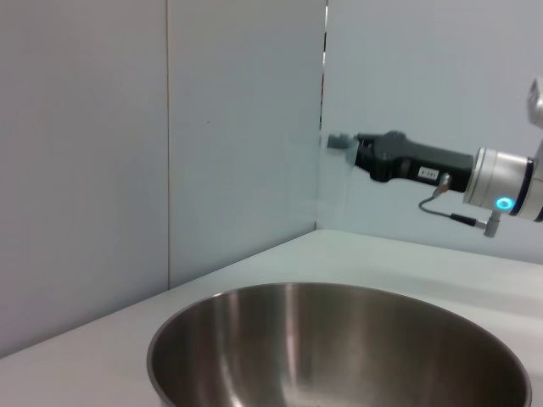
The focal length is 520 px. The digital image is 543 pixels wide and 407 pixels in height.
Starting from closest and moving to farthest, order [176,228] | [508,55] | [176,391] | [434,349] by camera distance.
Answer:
[176,391], [434,349], [176,228], [508,55]

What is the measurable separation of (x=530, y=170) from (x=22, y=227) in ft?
1.59

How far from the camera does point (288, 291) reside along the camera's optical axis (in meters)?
0.43

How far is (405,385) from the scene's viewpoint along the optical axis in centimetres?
38.8

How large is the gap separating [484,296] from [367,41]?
0.46 metres

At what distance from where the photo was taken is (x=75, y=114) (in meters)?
0.52

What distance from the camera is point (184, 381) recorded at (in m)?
0.34

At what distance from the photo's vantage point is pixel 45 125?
19.37 inches

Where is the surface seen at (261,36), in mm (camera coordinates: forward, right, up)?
(758, -6, 247)

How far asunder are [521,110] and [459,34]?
0.15 meters

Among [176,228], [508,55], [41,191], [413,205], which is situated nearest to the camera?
[41,191]

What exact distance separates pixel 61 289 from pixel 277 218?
41.5 centimetres

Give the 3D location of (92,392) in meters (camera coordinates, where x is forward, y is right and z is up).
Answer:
(0.427, -0.141, -0.153)

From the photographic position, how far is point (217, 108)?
0.70 meters

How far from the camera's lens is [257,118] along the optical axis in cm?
78.1

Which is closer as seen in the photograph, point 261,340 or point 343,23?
point 261,340

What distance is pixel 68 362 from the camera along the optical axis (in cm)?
47.3

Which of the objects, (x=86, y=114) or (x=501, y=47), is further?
(x=501, y=47)

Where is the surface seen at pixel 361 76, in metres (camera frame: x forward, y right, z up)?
(0.899, 0.165, 0.224)

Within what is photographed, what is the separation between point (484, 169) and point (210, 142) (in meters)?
0.35

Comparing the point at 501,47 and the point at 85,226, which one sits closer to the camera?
the point at 85,226

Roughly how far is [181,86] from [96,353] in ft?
1.07

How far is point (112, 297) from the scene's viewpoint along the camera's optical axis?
59.6 cm
